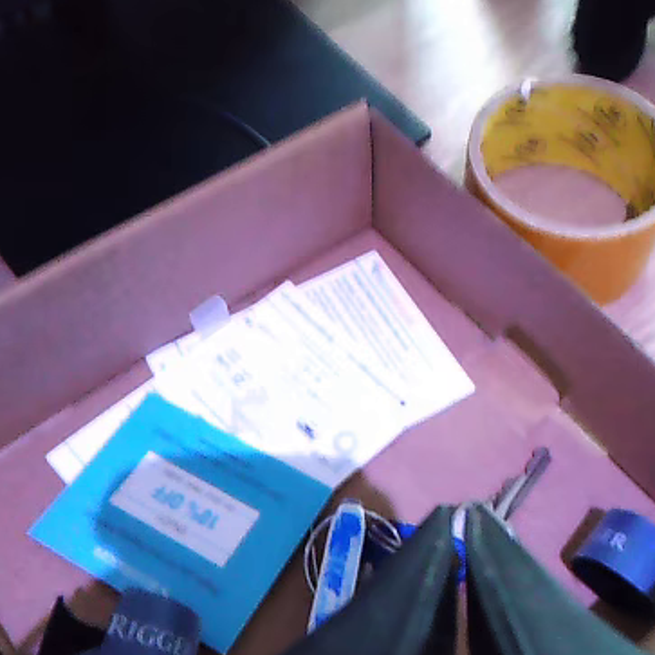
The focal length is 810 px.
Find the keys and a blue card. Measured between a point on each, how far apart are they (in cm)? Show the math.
Keys: at (345, 553), depth ≈ 25.8 cm
Blue card: at (175, 506), depth ≈ 27.5 cm
Gap across the image ≈ 6.0 cm
Depth gap = 27.5 − 25.8 = 1.7 cm
Distance = √(gap across the image² + depth gap²) = √(6.0² + 1.7²) = 6.2 cm
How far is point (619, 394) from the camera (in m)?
0.271
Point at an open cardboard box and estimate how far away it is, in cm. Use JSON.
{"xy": [599, 361], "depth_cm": 27.1}
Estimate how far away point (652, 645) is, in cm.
21.8
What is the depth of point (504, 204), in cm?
29.7
